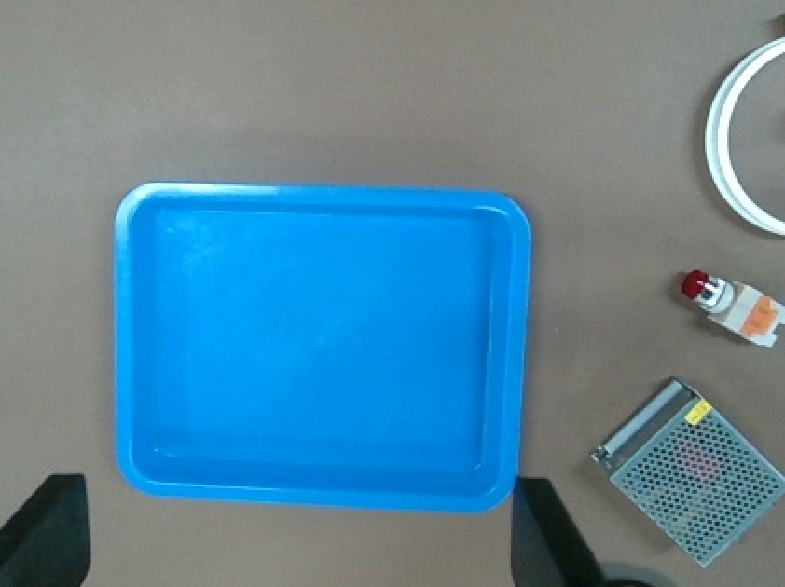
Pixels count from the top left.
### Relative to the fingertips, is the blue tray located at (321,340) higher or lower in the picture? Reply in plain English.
In the picture, the blue tray located at (321,340) appears higher than the fingertips.

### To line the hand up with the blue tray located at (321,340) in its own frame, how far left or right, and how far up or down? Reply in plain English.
Aligning the claw with the blue tray located at (321,340) in the end effector's frame takes 1 cm left and 6 cm down.

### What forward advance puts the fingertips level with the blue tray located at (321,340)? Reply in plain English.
The fingertips would draw level with the blue tray after a forward move of 45 cm.

